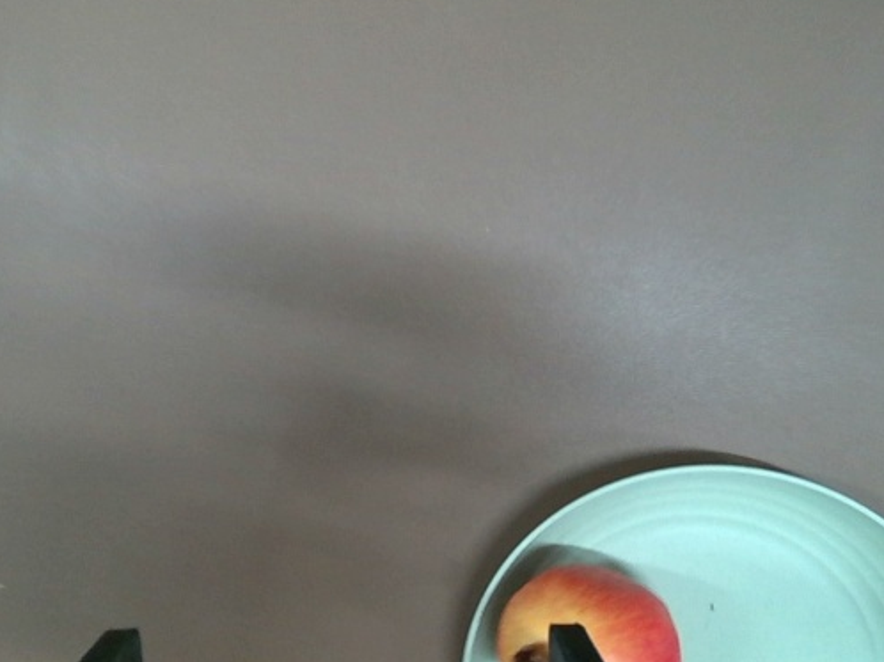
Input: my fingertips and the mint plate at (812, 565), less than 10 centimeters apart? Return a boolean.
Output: false
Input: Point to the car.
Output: I'd need a view that shows the car, and this one doesn't.
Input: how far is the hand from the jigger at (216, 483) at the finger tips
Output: I don't see the jigger anywhere in the frame.
